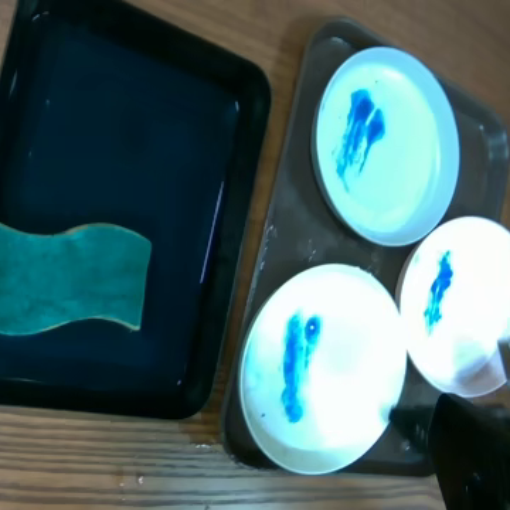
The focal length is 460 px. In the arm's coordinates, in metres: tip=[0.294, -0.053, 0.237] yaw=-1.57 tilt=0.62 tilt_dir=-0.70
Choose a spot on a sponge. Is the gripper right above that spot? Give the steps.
Sponge: at (61, 276)
Going straight down, the gripper lands at: (56, 308)
Gap right in the image ≈ 0.003 m
Gap up in the image ≈ 0.021 m
Image right, in the arm's axes = (cos(yaw), sin(yaw)) = (cos(-1.57), sin(-1.57)) = (0.001, -1.000)
Image up, in the arm's axes = (-sin(yaw), cos(yaw)) = (1.000, 0.001)
Move = gap right × image right + gap up × image up = 0.003 × (0.001, -1.000) + 0.021 × (1.000, 0.001) = (0.021, -0.003) m
Goal = tip + move = (0.294, -0.053) + (0.021, -0.003) = (0.315, -0.056) m
Length of the move = √(0.021² + (-0.003)²) = 0.021 m
Lined up (within 0.02 m)? 0.021 ≥ 0.02, so no
